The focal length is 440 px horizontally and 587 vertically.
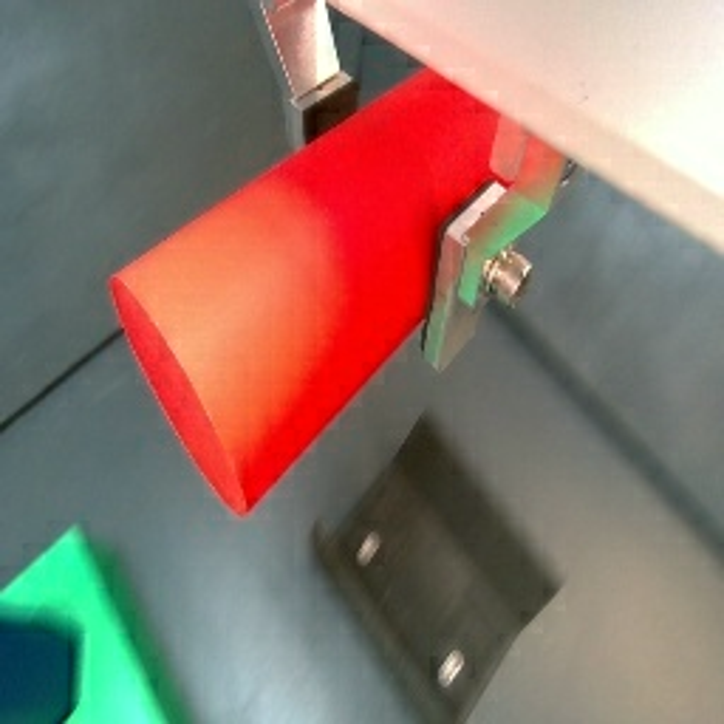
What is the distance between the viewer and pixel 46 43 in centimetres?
30.3

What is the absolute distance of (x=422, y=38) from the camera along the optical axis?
3.13 inches

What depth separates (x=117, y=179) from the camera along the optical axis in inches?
13.32

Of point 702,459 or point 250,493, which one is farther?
point 702,459

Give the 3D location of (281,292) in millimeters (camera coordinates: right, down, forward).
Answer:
(-16, -12, 100)

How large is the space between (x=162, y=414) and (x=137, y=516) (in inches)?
2.34

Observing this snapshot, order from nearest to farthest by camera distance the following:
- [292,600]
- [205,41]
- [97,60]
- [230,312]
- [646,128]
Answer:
[646,128], [230,312], [292,600], [97,60], [205,41]

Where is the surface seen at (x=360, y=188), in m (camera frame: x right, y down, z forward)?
(0.002, -0.035, 0.115)

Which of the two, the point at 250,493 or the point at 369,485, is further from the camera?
the point at 369,485

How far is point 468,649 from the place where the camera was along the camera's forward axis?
28.6 cm

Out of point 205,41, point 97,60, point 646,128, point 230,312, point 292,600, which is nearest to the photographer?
point 646,128

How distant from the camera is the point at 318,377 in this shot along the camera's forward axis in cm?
10.6

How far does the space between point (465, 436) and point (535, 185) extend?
255 mm

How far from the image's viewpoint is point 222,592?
0.978 ft

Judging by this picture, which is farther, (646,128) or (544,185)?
(544,185)

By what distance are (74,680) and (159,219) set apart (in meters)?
0.249

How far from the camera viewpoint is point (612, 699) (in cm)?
28.6

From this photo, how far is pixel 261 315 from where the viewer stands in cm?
9.7

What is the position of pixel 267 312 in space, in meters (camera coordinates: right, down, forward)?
(-0.019, -0.009, 0.098)

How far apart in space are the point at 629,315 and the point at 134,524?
384 mm

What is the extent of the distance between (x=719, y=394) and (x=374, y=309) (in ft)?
1.069

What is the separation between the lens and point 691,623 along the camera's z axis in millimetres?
305

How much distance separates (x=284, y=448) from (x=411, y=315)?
47mm
